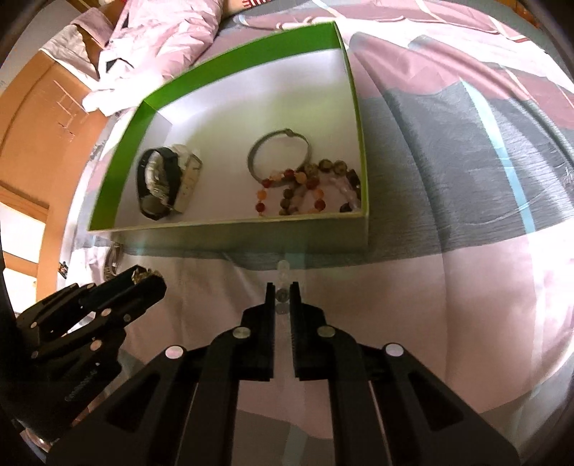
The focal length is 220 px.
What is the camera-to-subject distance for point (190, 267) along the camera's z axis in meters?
0.193

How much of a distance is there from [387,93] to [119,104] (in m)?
0.571

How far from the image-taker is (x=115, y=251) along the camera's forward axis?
23.7cm

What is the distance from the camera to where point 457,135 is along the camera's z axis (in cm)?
13.4

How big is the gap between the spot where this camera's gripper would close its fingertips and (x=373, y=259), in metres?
0.063

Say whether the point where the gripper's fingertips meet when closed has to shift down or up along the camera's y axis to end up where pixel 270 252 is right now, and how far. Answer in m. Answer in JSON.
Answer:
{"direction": "up", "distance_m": 0.022}

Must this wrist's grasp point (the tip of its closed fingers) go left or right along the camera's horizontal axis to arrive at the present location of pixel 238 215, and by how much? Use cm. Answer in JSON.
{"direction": "left", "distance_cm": 4.1}

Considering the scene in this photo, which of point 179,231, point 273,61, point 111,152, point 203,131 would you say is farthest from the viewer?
point 111,152

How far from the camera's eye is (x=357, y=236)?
104 mm

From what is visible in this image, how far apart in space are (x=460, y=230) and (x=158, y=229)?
0.204 m

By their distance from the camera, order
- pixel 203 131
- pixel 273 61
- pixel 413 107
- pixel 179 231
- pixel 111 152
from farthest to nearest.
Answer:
pixel 111 152
pixel 203 131
pixel 273 61
pixel 413 107
pixel 179 231

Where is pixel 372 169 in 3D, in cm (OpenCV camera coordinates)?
(6.9, -5.0, 15.7)

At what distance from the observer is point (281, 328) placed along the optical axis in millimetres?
147

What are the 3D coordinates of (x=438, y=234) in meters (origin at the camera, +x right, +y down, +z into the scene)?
(0.107, 0.001, 0.125)

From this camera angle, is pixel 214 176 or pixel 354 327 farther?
pixel 214 176

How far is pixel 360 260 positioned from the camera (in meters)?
0.142

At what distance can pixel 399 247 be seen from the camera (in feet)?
0.443

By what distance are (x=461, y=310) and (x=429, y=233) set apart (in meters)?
0.059

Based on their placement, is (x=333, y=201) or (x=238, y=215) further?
(x=238, y=215)

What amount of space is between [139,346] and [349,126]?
322mm

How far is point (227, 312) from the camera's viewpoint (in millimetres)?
167

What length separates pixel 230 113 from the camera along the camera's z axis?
0.780ft

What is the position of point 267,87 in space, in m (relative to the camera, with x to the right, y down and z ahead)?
(-0.020, -0.173, 0.219)

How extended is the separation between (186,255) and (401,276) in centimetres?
18.6

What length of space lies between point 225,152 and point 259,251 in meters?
0.122

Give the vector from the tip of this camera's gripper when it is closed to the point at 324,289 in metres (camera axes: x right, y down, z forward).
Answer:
(0.027, 0.002, 0.017)
